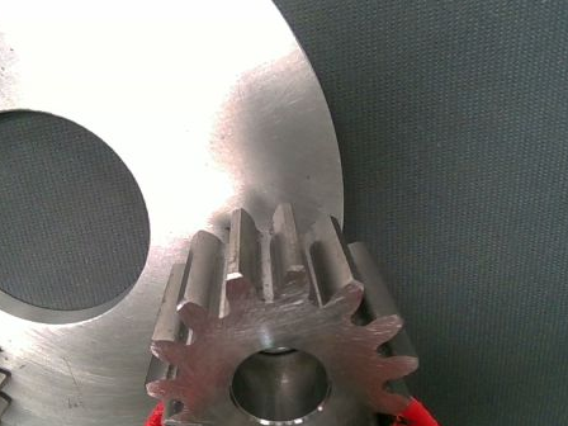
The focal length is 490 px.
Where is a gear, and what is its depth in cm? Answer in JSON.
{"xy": [278, 361], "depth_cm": 8.6}
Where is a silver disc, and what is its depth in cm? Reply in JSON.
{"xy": [181, 67], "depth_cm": 9.6}
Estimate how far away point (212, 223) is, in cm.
11.0
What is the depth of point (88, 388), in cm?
12.8
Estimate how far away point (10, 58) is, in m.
0.095
